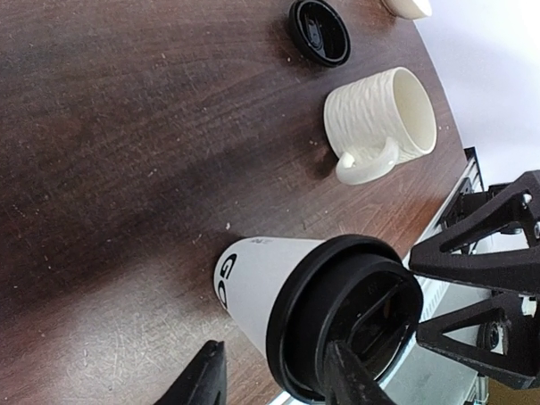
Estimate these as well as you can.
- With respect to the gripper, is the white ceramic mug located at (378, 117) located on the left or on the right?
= right
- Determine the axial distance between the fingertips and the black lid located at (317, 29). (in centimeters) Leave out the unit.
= 30.0
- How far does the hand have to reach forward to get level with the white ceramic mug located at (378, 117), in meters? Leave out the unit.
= 0.194
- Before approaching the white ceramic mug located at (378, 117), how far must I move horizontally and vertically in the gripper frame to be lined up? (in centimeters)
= 9.0 right, then 5.1 up
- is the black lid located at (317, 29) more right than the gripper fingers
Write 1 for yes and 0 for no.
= 1
